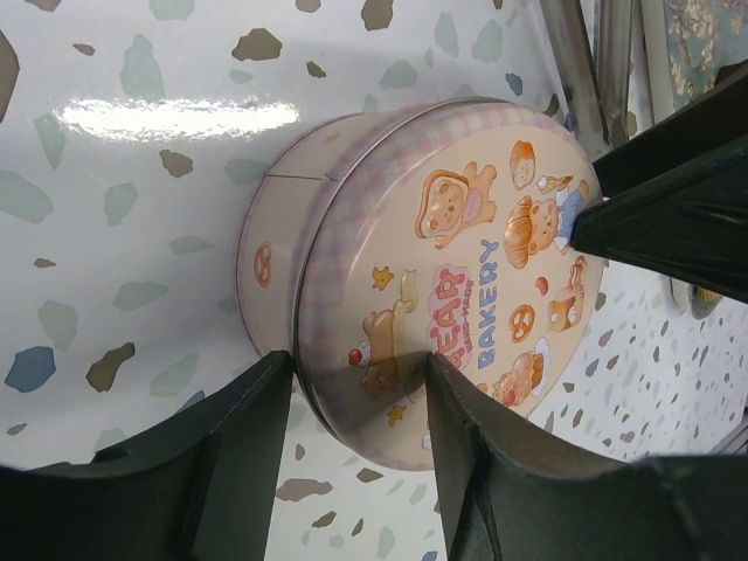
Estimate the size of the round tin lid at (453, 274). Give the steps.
True span: about 12.1 cm
Endpoints: (378, 462), (520, 108)
Span in the image = sqrt((520 - 378)^2 + (462 - 108)^2) = 381 px
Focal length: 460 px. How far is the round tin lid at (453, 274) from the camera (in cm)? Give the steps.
Distance from the camera = focal length * true span / span in the image = 460 * 12.1 / 381 = 14.6 cm
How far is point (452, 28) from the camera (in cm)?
21.2
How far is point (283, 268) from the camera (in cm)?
13.7
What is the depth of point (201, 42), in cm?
15.4
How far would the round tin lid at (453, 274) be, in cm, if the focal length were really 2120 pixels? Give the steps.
Distance from the camera = focal length * true span / span in the image = 2120 * 12.1 / 381 = 67.3 cm
